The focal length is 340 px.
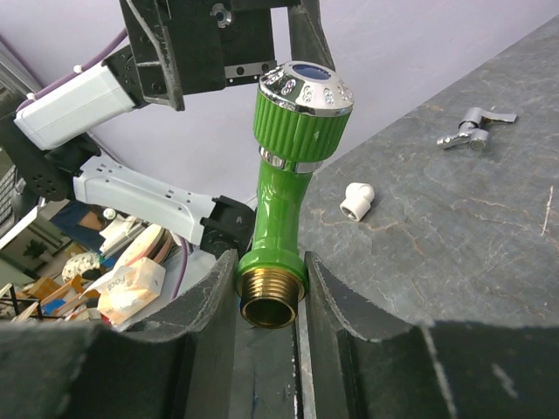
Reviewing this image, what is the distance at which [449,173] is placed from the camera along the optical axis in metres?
0.472

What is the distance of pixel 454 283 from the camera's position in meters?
0.353

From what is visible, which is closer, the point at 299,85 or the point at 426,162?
the point at 299,85

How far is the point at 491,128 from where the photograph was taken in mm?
480

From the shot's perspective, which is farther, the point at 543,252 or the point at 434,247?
the point at 434,247

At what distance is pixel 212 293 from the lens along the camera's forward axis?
96mm

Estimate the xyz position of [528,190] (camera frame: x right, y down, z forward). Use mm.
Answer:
(276, -22, 372)

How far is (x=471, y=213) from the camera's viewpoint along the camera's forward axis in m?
0.401

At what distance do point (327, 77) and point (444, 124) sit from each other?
51.2 cm

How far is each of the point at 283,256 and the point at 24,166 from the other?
0.469m

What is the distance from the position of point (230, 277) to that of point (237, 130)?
2.222ft

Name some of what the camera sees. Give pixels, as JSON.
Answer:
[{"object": "bright green water faucet", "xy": [283, 188]}]

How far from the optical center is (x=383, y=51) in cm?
66.4

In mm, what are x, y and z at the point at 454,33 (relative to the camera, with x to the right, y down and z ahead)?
(338, -338, 646)

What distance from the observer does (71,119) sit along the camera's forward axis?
15.74 inches

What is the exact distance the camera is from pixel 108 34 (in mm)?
653

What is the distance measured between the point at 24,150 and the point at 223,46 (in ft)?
1.088

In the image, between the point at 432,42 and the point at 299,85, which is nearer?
the point at 299,85
